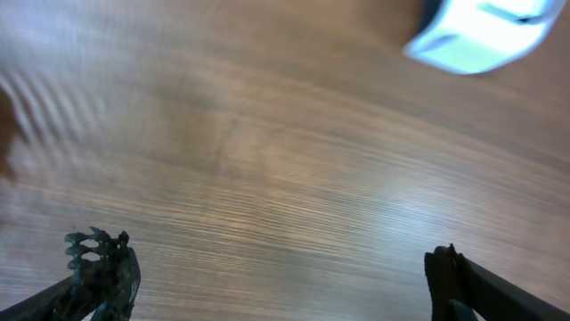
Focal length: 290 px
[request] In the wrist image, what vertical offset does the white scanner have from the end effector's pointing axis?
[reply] Offset is 2.5 inches up.
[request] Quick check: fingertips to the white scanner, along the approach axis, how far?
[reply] Looks like 7.4 inches.
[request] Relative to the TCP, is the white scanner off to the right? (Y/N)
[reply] Y
